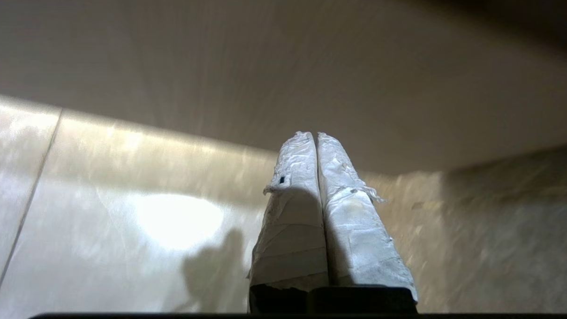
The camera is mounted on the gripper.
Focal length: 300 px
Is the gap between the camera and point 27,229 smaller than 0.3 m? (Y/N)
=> N
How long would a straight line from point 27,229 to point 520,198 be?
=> about 0.656 m
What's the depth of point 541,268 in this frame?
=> about 0.280 m
